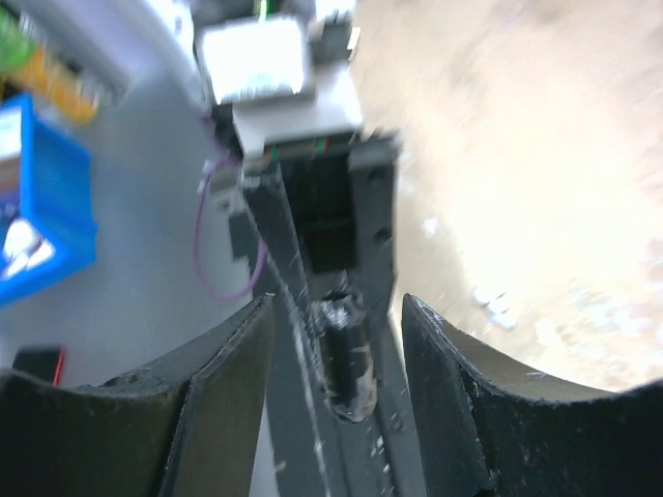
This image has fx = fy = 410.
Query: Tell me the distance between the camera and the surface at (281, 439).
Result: approx. 41.0 centimeters
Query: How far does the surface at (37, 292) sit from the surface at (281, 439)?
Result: approx. 42.3 centimeters
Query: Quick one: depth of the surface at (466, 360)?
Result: approx. 8.4 centimeters
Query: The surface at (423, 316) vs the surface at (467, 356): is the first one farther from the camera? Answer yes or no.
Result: yes
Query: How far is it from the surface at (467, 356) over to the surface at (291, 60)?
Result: approx. 11.9 centimeters
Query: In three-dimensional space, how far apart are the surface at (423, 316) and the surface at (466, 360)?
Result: approx. 3.2 centimeters
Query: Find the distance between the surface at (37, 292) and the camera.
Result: approx. 56.9 centimeters
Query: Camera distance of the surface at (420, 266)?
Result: approx. 44.4 centimeters
